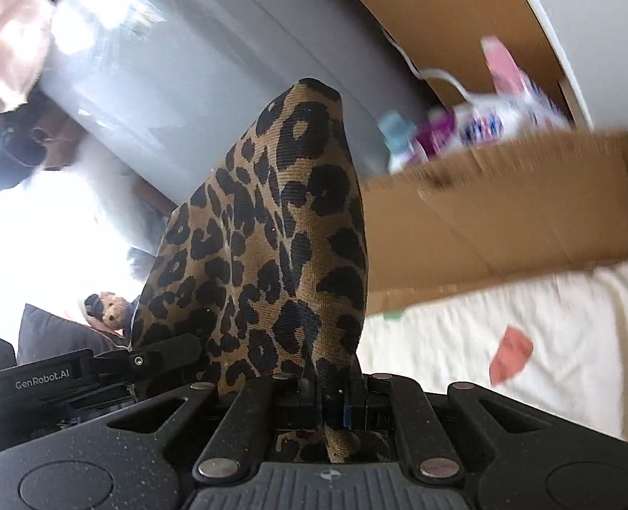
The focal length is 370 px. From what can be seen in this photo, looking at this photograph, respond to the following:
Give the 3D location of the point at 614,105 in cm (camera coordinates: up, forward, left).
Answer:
(13.5, 22.6, -25.7)

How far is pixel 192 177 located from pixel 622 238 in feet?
2.275

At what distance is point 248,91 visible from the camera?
47.1cm

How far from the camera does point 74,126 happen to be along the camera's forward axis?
664mm

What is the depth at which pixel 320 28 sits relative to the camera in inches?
19.41

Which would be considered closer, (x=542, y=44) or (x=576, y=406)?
(x=576, y=406)

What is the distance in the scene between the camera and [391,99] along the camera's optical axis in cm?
56.3

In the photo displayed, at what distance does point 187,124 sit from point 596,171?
22.18 inches

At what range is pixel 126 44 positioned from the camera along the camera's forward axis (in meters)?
0.447

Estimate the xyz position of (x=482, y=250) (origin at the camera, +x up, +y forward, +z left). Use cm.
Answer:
(0.7, 44.2, -21.5)

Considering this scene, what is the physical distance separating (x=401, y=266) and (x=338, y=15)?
1.392 ft

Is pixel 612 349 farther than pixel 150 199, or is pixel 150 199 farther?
pixel 150 199

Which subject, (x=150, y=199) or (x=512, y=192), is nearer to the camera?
(x=512, y=192)

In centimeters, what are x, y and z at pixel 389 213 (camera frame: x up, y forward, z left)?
(5.4, 46.9, -9.6)

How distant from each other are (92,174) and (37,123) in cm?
18.7

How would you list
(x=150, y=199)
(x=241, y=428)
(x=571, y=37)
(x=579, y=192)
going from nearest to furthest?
(x=241, y=428) < (x=571, y=37) < (x=579, y=192) < (x=150, y=199)

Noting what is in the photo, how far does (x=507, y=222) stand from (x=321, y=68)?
0.329m

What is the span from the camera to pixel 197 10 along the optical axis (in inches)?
15.81

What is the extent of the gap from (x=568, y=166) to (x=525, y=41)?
0.319 meters

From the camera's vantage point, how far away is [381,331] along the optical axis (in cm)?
59.3

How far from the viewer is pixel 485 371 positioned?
0.422 metres

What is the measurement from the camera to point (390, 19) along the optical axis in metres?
0.524

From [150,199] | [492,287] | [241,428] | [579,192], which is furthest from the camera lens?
[150,199]
